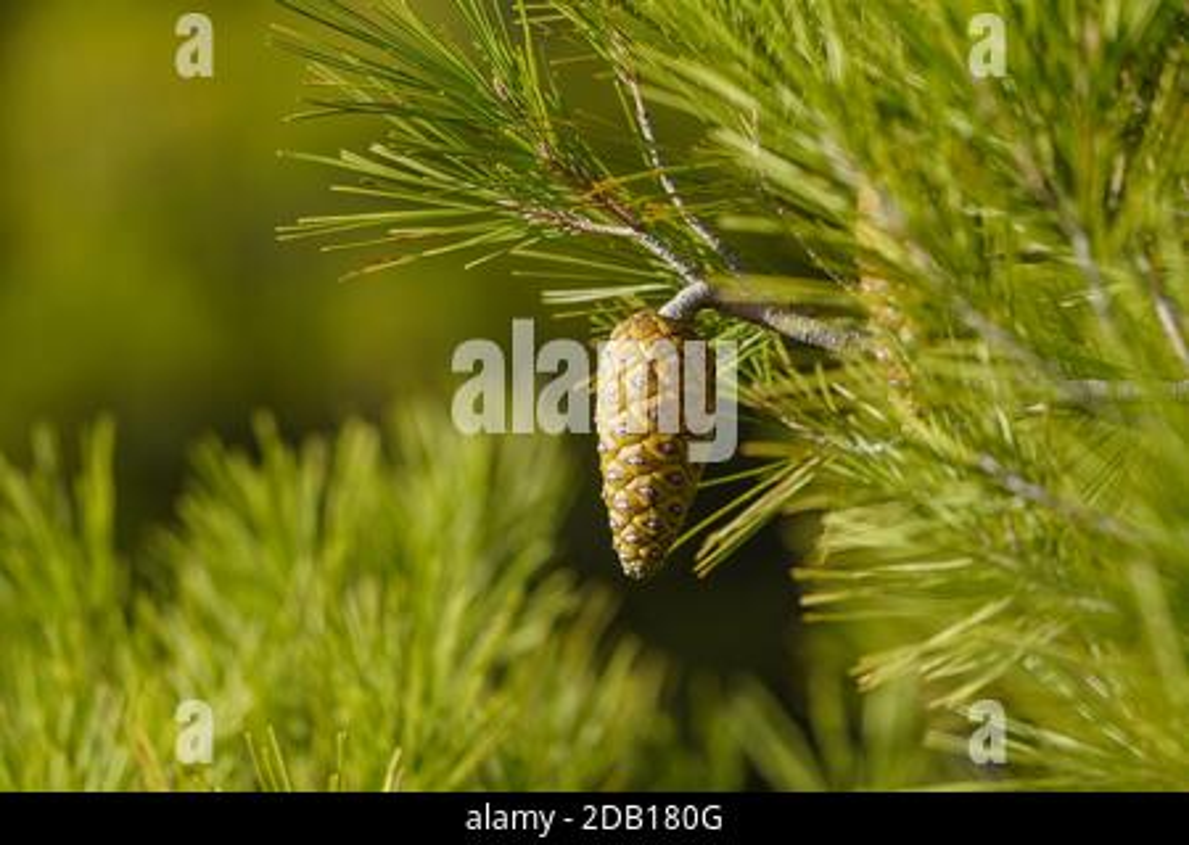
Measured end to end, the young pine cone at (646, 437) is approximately 3.1 inches.
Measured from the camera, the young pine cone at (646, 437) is 35.0 inches away.
